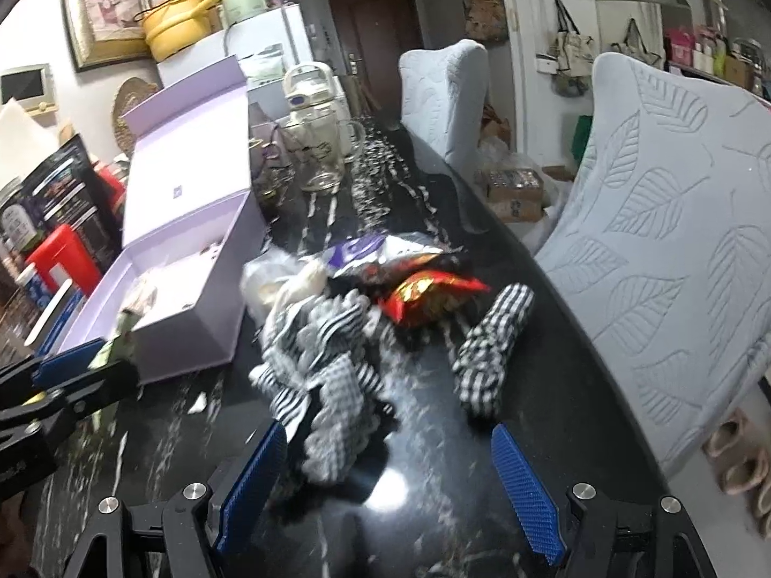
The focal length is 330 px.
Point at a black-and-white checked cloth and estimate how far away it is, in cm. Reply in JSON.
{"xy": [483, 355], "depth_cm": 16.6}
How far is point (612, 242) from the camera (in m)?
0.371
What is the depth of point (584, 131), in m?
1.398
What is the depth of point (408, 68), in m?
0.658
